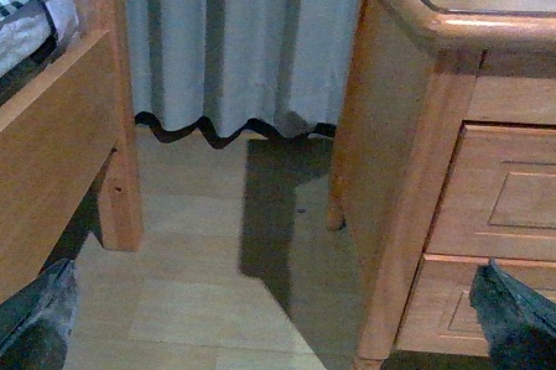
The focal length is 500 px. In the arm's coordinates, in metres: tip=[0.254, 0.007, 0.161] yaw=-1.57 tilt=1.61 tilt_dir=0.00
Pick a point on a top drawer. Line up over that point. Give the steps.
Top drawer: at (539, 196)
Going straight down, the gripper lands: below the picture
Gap right in the picture ≈ 0.275 m
Gap up in the picture ≈ 0.298 m
Picture right, in the arm's axes = (cos(yaw), sin(yaw)) = (cos(-1.57), sin(-1.57)) = (0.001, -1.000)
Picture up, in the arm's axes = (-sin(yaw), cos(yaw)) = (1.000, 0.001)
Move = gap right × picture right + gap up × picture up = 0.275 × (0.001, -1.000) + 0.298 × (1.000, 0.001) = (0.298, -0.275) m
Goal = tip + move = (0.254, 0.007) + (0.298, -0.275) = (0.552, -0.268) m
Length of the move = √(0.298² + (-0.275)²) = 0.405 m
Lined up before the move (within 0.02 m)? 0.405 ≥ 0.02, so no
